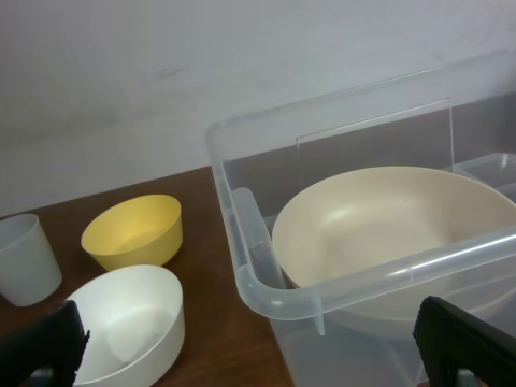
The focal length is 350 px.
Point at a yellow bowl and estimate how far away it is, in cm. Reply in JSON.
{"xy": [134, 234], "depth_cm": 44.6}
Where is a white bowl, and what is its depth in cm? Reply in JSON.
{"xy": [129, 301], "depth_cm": 33.9}
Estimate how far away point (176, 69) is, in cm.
55.7
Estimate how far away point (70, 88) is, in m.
0.55
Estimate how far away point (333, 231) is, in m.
0.35
